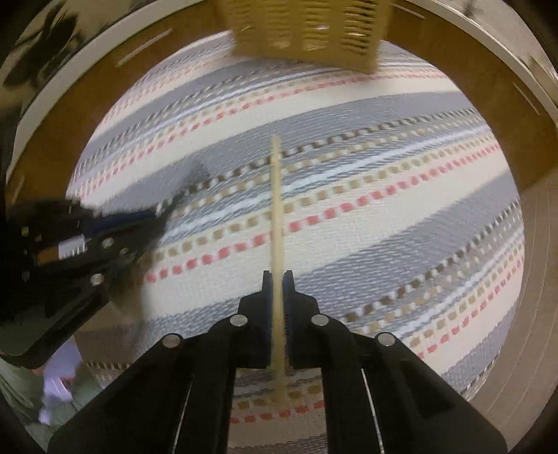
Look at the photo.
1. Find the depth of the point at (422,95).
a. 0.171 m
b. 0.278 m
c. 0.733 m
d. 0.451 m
a
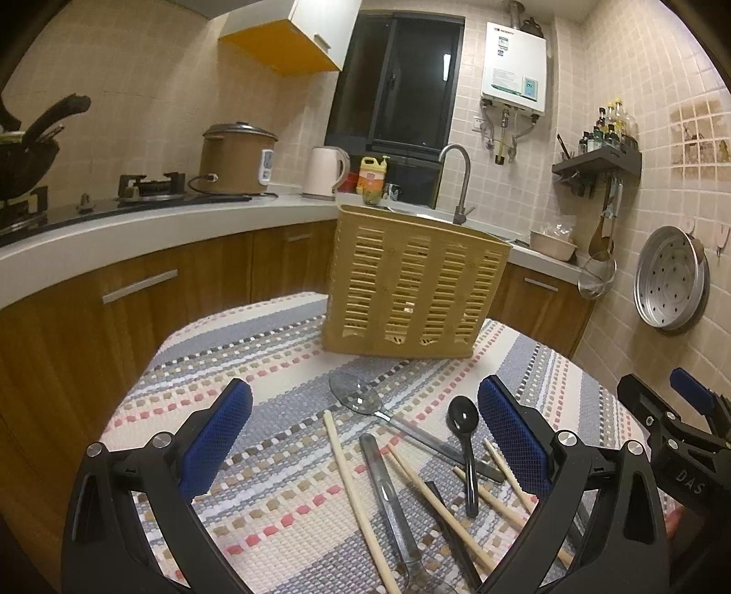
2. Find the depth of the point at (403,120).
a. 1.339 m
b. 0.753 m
a
